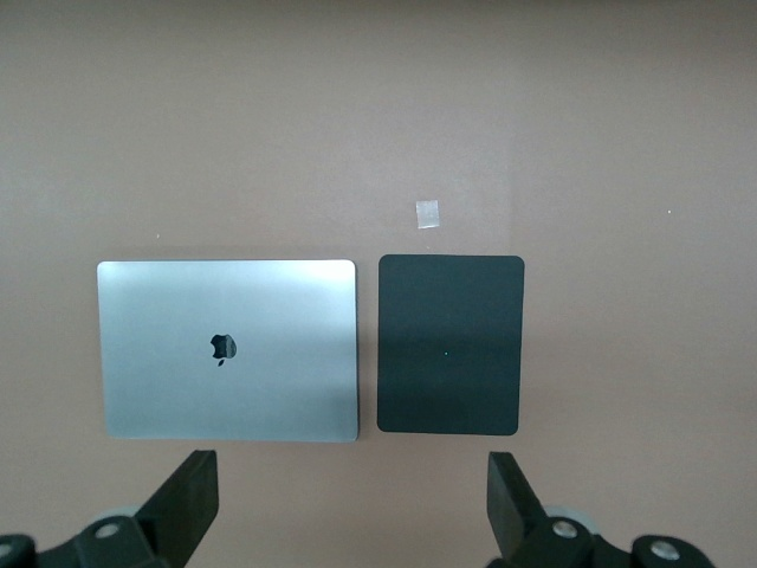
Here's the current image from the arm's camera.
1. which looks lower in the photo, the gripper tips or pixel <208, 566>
Pixel <208, 566> is lower in the photo.
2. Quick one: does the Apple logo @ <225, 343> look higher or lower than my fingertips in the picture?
In the picture, the Apple logo @ <225, 343> appears higher than the fingertips.
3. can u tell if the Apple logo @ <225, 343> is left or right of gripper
Easy: left.
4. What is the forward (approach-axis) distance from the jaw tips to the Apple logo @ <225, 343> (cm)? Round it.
36 centimeters from the fingertips.
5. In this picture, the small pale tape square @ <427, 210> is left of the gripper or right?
I'd say right.
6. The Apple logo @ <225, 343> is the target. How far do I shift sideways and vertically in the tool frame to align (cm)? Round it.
Move the gripper 17 centimeters left and 3 centimeters down.
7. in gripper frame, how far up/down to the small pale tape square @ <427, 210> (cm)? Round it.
Move the gripper 12 centimeters up.
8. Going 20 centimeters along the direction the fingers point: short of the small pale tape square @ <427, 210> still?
Yes.
